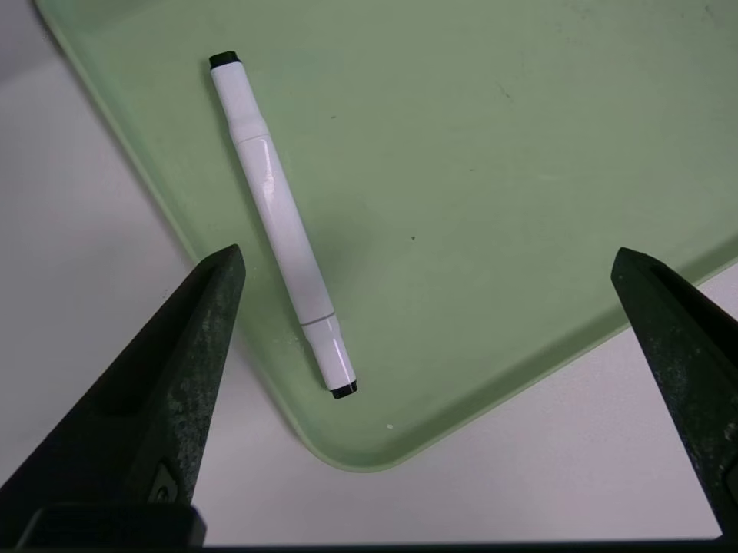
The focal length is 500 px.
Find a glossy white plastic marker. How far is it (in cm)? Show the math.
Location: (247, 125)
Edges: (220, 53), (346, 395)
Size in the image = sqrt((346 - 220)^2 + (395 - 53)^2) = 364 px
Physical size ≈ 15.3 cm
Distance = focal length * physical size / size in the image = 500 * 15.3 / 364 = 21.0 cm
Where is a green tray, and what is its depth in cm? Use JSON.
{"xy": [513, 135], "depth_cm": 23.3}
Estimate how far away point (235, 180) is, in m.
0.218
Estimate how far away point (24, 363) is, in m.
0.215
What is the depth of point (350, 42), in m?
0.220
